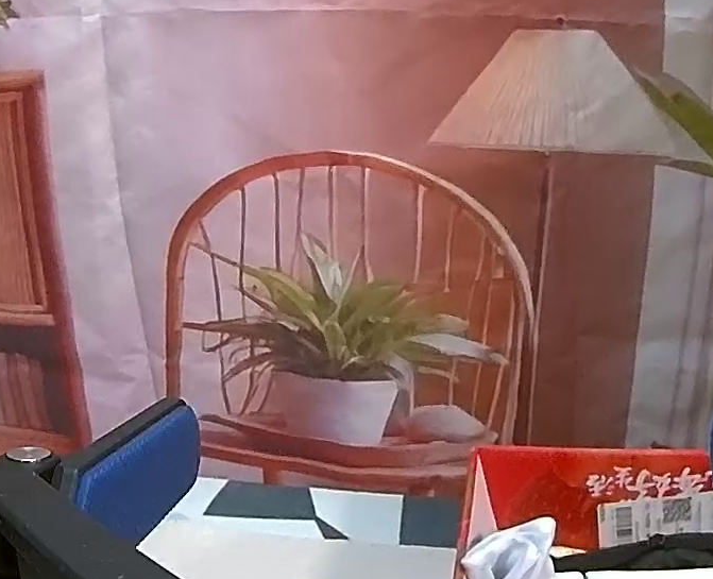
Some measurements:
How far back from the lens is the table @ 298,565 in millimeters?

664 mm

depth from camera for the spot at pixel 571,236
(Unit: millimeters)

760 mm

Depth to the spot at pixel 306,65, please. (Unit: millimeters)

744 mm

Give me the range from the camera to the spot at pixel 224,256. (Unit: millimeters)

836 mm

